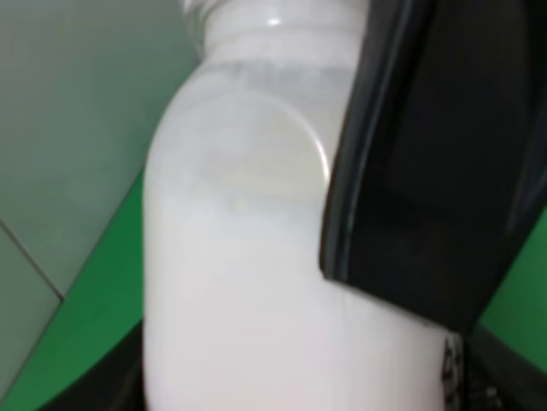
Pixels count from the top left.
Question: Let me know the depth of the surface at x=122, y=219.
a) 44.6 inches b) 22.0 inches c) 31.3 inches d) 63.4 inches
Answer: b) 22.0 inches

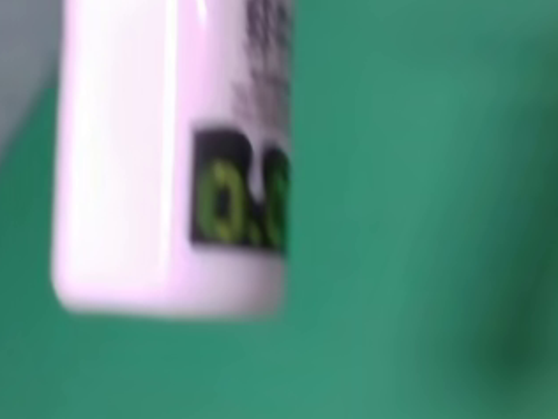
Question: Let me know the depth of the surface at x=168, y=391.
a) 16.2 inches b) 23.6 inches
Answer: a) 16.2 inches

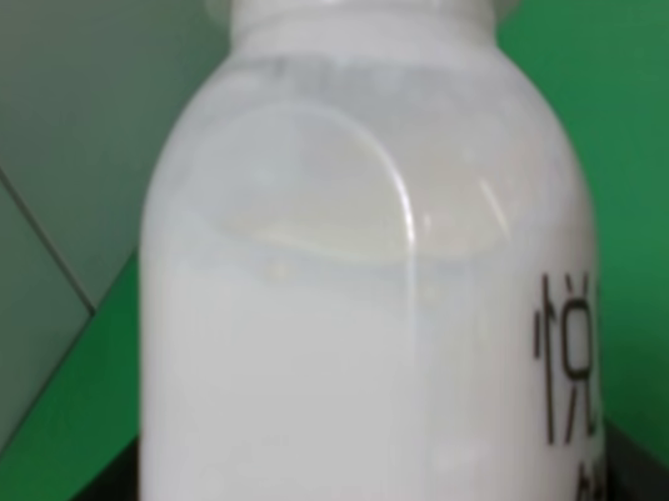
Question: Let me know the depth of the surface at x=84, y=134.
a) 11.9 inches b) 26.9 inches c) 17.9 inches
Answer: c) 17.9 inches

